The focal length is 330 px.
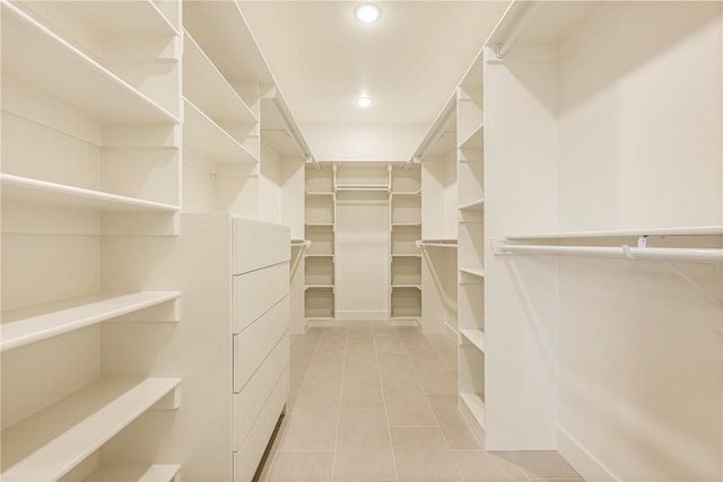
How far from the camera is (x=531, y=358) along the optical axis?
1773 millimetres

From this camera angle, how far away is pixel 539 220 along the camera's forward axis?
5.90 ft

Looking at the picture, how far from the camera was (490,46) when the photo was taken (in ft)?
5.91

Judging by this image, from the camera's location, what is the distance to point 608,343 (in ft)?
4.77

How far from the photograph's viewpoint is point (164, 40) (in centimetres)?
131

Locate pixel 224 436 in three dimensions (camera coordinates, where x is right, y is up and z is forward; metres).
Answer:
(-0.53, -0.75, 1.28)

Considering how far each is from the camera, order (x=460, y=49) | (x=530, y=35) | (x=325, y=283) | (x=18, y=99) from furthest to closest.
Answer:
(x=325, y=283)
(x=460, y=49)
(x=530, y=35)
(x=18, y=99)

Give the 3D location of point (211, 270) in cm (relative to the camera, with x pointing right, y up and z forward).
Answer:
(-59, -11, 130)

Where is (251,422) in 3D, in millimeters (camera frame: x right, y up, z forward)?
(-482, -796, 1455)

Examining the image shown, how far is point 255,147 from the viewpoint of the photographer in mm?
2328

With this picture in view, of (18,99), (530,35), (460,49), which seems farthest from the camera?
(460,49)

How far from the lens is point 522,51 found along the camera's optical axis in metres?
1.80

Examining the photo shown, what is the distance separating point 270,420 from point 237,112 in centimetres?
185

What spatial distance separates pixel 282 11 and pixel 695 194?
248 cm

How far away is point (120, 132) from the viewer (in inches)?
52.4

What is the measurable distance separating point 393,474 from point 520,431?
0.72 m

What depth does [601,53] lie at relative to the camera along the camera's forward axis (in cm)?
150

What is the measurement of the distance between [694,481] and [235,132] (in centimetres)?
281

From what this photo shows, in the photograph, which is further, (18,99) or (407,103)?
(407,103)

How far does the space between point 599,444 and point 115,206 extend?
2199 mm

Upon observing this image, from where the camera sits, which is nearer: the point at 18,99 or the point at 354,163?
the point at 18,99

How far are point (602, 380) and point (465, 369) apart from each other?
893 mm

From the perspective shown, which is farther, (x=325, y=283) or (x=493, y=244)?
(x=325, y=283)
